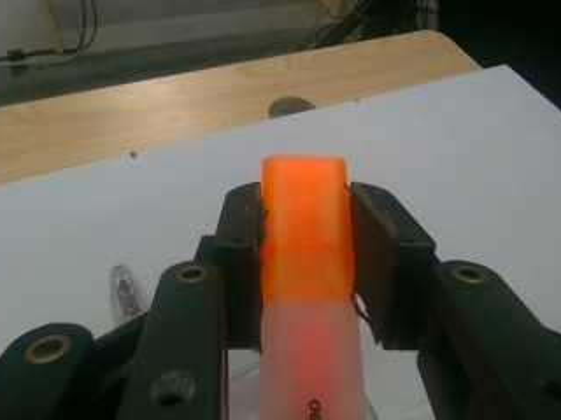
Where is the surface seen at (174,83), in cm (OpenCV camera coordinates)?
(-10.0, -12.0, 35.4)

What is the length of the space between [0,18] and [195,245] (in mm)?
1693

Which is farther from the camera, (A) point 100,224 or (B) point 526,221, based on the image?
(B) point 526,221

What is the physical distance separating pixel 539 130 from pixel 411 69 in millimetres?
140

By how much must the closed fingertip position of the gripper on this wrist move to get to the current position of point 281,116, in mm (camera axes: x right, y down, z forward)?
(-5, -89, 240)

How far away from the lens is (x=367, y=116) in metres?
0.338

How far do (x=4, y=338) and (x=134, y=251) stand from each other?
0.080 meters

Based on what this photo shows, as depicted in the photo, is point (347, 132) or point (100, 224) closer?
point (100, 224)

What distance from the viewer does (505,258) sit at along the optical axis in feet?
0.909

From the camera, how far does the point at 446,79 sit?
0.387 m

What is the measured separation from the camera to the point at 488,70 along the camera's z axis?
1.334ft

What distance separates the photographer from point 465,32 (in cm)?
102.1

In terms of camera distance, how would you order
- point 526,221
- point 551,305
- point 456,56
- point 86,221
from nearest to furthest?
point 86,221, point 551,305, point 526,221, point 456,56

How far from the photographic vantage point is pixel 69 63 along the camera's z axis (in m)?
1.306

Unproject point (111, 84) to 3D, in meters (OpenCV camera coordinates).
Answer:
(-0.582, -0.431, 1.283)

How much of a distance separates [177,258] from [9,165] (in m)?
0.159

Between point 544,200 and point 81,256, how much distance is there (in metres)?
0.350

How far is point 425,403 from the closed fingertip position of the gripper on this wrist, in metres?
0.163

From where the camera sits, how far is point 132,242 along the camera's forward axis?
23.8 centimetres

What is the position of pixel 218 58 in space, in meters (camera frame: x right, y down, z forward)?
(-0.240, -0.583, 1.453)

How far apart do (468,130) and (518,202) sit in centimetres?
7.9

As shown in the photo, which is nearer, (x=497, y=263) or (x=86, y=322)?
(x=86, y=322)

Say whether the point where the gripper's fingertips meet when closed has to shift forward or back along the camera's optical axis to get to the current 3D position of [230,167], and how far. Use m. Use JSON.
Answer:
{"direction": "forward", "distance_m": 0.172}

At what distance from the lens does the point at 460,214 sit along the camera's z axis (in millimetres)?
293

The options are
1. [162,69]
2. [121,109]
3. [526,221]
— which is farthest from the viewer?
[162,69]

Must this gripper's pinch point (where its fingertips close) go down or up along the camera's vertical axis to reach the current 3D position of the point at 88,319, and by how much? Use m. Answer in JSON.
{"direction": "down", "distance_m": 0.059}

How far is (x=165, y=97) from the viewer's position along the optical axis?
0.343 meters
